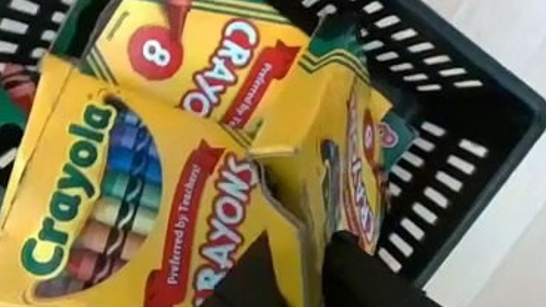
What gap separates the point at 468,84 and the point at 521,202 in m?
0.097

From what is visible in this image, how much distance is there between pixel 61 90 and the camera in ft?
0.401

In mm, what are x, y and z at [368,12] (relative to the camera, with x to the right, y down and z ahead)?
(28, -41, 142)

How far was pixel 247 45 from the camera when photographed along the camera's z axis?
0.450ft

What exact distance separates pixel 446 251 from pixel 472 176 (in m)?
0.025

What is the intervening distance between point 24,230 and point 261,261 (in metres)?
0.068

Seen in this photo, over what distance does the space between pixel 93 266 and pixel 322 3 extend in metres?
0.099

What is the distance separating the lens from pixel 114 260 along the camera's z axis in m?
0.123

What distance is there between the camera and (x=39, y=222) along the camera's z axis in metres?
0.119

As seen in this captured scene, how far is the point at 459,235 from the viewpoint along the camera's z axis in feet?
0.496

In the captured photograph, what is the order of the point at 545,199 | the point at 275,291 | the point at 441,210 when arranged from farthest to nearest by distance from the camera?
the point at 545,199, the point at 441,210, the point at 275,291

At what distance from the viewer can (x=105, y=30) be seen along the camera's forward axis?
0.416 ft

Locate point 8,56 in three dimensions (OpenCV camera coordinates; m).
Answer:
(-0.075, -0.027, 0.132)

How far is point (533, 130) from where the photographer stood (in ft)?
0.461

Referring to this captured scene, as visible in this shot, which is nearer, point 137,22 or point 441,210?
point 137,22

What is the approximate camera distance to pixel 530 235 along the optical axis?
0.225 meters

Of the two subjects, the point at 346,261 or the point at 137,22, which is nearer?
the point at 346,261

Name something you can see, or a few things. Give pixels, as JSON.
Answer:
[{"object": "black mesh tray", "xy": [443, 76]}]
